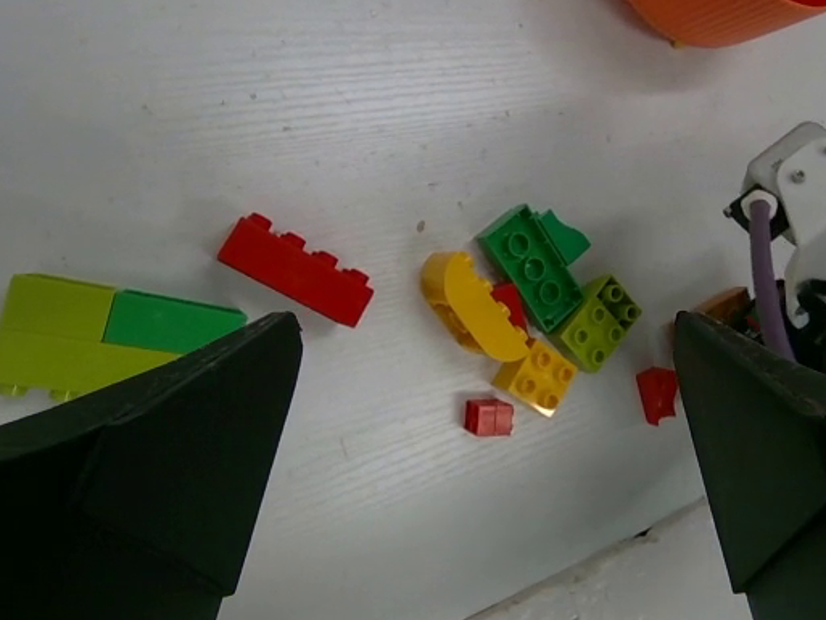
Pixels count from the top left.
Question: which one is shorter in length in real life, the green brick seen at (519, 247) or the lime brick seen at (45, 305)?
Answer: The lime brick

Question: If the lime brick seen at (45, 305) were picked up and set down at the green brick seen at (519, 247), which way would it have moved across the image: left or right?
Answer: Right

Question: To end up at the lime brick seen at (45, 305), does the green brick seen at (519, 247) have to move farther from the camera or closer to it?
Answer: Closer

